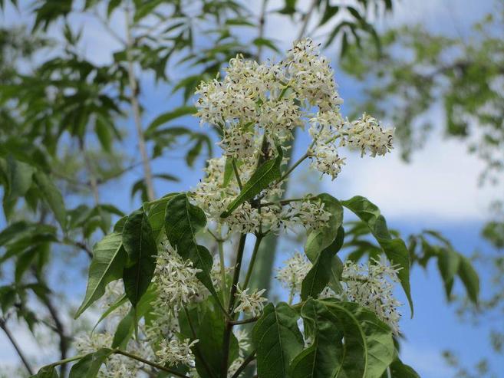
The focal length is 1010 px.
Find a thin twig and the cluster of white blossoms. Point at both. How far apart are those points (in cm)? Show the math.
Thin twig: pixel (138, 113), depth ≈ 124.9 cm
Cluster of white blossoms: pixel (268, 126), depth ≈ 61.2 cm
Offset in the image plane ≈ 16.1 cm
Depth offset = 124.9 - 61.2 = 63.7 cm
Distance = √(offset in the image plane² + depth offset²) = √(16.1² + 63.7²) = 65.7 cm
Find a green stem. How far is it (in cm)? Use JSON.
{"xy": [252, 260], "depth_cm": 64.2}
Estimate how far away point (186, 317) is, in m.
0.668
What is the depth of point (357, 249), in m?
1.020
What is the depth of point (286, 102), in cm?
61.1
